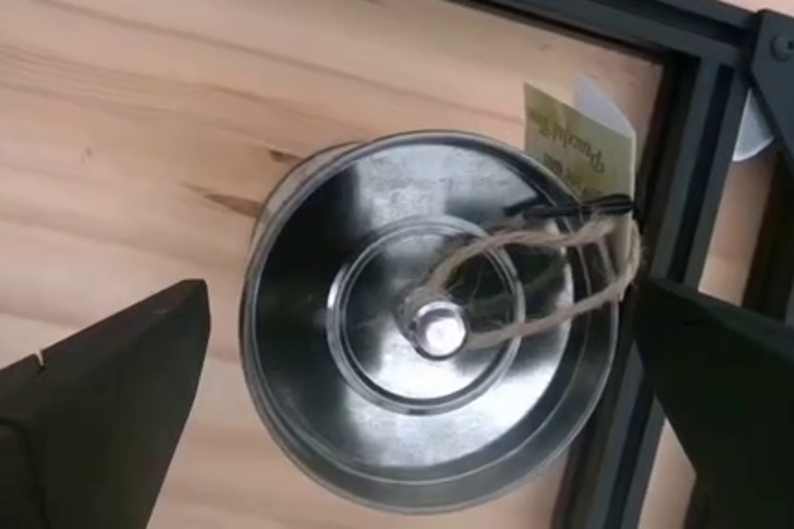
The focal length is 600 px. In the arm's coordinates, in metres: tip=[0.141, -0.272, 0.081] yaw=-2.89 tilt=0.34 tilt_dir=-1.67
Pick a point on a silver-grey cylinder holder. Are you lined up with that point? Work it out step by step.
Silver-grey cylinder holder: at (432, 317)
Spot straight below the gripper: (418, 295)
Gap right in the image: about 0.002 m
Gap up in the image: about -0.004 m
Image right, in the arm's axes = (cos(yaw), sin(yaw)) = (cos(-2.89), sin(-2.89)) = (-0.969, -0.249)
Image up, in the arm's axes = (-sin(yaw), cos(yaw)) = (0.249, -0.969)
Move = gap right * image right + gap up * image up = 0.002 * (-0.969, -0.249) + (-0.004) * (0.249, -0.969) = (-0.003, 0.003) m
Goal = tip + move = (0.141, -0.272) + (-0.003, 0.003) = (0.138, -0.269) m
Distance to move = sqrt((-0.003)^2 + 0.003^2) = 0.004 m
Lined up (within 0.02 m)? 0.004 < 0.02, so yes
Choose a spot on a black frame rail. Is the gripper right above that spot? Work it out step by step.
Black frame rail: at (697, 142)
Spot straight below the gripper: (418, 295)
Gap right in the image: about 0.110 m
Gap up in the image: about 0.035 m
Image right, in the arm's axes = (cos(yaw), sin(yaw)) = (cos(-2.89), sin(-2.89)) = (-0.969, -0.249)
Image up, in the arm's axes = (-sin(yaw), cos(yaw)) = (0.249, -0.969)
Move = gap right * image right + gap up * image up = 0.110 * (-0.969, -0.249) + 0.035 * (0.249, -0.969) = (-0.098, -0.061) m
Goal = tip + move = (0.141, -0.272) + (-0.098, -0.061) = (0.043, -0.333) m
Distance to move = sqrt((-0.098)^2 + (-0.061)^2) = 0.115 m
Lined up (within 0.02 m)? 0.115 >= 0.02, so no
